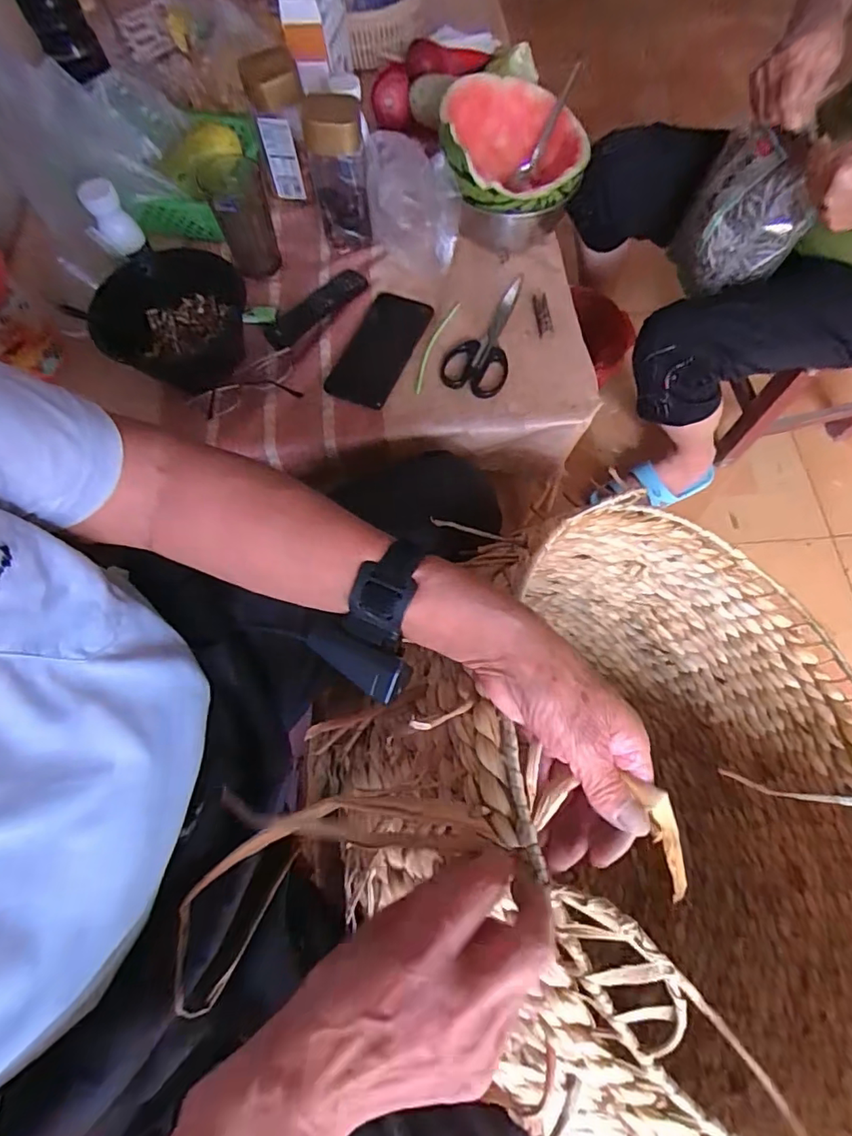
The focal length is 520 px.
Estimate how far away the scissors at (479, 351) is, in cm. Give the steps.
Edges: (522, 283), (439, 373)
True size across the line of sight ≈ 15.0 cm
Size in the image = √((522 − 439)² + (373 − 283)²) = 122 px
Depth = focal length × true size / size in the image = 520 × 15.0 / 122 = 63.9 cm
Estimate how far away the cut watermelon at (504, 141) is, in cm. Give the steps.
Edges: (440, 143), (590, 143)
True size across the line of sight ≈ 18.1 cm
Size in the image = 590 − 440 = 150 px
Depth = focal length × true size / size in the image = 520 × 18.1 / 150 = 62.7 cm
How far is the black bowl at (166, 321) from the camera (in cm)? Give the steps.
Edges: (86, 321), (243, 321)
True size across the line of sight ≈ 18.3 cm
Size in the image = 243 − 86 = 157 px
Depth = focal length × true size / size in the image = 520 × 18.3 / 157 = 60.6 cm
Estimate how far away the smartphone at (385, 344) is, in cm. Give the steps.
Edges: (407, 298), (348, 402)
True size across the line of sight ≈ 14.4 cm
Size in the image = √((407 − 348)² + (402 − 298)²) = 120 px
Depth = focal length × true size / size in the image = 520 × 14.4 / 120 = 62.4 cm
